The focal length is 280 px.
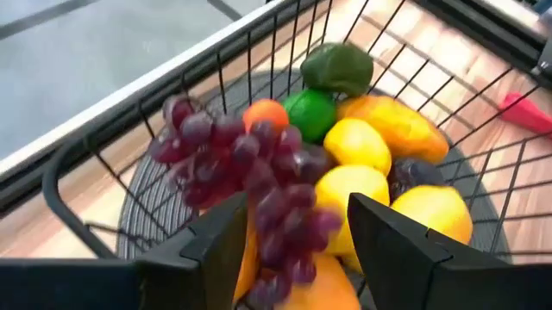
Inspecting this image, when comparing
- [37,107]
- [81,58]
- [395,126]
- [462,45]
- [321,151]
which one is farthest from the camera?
[81,58]

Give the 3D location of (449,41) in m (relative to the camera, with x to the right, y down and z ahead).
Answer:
(0.264, -0.178, 0.424)

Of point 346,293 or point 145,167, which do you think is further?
point 145,167

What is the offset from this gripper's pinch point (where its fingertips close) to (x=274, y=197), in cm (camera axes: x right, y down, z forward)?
(-1.2, 0.3, 4.6)

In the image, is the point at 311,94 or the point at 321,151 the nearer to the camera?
the point at 321,151

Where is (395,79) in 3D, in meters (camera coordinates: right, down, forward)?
(0.152, -0.101, 0.359)

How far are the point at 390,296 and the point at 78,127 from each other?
0.271 m

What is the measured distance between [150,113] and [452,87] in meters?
0.379

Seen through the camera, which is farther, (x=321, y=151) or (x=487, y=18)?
(x=487, y=18)

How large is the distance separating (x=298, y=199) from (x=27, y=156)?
0.729 feet

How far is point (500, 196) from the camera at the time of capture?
31.1 cm

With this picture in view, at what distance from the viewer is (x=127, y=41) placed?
4.416 feet

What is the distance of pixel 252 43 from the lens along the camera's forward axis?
1.093 ft

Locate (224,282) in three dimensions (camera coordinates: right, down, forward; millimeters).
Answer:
(-14, 32, 72)

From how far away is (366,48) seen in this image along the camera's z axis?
14.60 inches

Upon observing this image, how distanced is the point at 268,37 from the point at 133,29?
1351 millimetres

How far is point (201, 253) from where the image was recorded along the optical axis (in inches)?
2.37

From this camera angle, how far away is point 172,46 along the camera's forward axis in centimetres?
138.5

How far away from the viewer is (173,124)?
0.483 ft

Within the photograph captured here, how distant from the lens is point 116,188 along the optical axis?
236 mm

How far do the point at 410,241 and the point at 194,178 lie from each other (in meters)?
0.122

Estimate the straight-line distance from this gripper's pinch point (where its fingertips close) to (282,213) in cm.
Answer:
5.0

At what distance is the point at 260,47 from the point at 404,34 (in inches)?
9.00

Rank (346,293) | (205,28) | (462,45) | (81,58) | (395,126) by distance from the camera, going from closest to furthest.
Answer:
1. (346,293)
2. (395,126)
3. (462,45)
4. (81,58)
5. (205,28)

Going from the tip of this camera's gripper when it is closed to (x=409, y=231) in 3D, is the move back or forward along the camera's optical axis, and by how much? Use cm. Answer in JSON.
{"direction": "back", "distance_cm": 3.6}

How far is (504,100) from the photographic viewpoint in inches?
14.35

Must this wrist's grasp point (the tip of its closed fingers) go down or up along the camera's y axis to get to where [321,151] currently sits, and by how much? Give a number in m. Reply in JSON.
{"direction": "up", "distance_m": 0.024}
